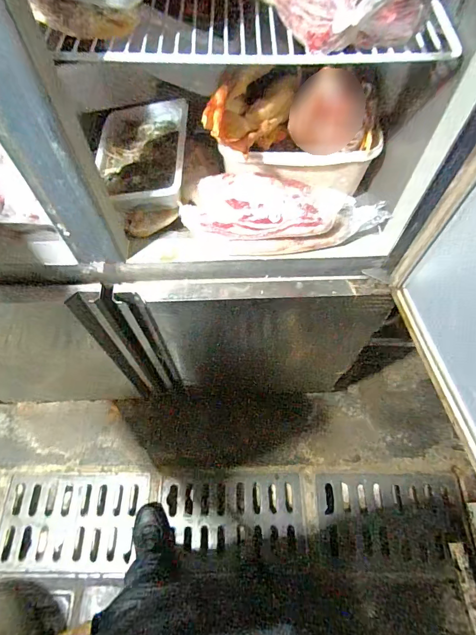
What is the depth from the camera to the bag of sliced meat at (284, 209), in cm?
68.3
